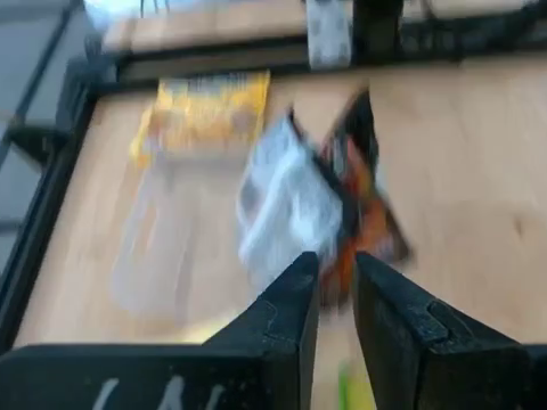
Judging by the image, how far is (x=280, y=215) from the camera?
26.0cm

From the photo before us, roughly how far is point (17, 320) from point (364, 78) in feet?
1.420

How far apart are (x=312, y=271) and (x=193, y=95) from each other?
0.370m

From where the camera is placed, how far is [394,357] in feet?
0.231

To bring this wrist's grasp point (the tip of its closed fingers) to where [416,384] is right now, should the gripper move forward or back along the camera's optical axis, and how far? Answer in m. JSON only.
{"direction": "back", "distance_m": 0.047}

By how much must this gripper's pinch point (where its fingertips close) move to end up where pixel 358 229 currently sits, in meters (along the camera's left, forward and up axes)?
(-0.032, 0.110, 0.005)

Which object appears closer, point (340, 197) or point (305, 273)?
point (305, 273)

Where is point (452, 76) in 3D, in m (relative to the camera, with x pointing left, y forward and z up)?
(-0.209, 0.411, 0.149)

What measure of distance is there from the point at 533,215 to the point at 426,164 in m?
0.107

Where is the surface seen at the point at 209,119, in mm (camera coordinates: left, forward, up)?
(67, 395, 90)

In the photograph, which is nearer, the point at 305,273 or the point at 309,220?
the point at 305,273

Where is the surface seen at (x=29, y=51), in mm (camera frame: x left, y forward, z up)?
(1253, 2003, 790)

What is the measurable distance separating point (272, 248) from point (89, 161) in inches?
11.15

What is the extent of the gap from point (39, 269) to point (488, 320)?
41.4 cm

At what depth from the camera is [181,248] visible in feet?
1.191

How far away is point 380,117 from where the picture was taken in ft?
1.312

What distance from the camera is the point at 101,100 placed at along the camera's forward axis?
488mm

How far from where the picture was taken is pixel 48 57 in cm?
196.4

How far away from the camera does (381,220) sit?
218 mm

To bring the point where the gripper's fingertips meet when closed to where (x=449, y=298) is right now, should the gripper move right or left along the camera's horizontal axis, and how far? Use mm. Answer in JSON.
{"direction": "right", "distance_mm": 127}

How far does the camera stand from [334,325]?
11.81 inches

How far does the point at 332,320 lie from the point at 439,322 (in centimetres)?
25.2

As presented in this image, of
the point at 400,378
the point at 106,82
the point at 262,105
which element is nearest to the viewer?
the point at 400,378

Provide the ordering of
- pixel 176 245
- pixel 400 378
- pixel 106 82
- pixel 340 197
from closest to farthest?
pixel 400 378 → pixel 340 197 → pixel 176 245 → pixel 106 82

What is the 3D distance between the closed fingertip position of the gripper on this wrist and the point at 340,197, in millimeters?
121

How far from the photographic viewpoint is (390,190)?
1.159ft

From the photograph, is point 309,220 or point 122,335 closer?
point 309,220
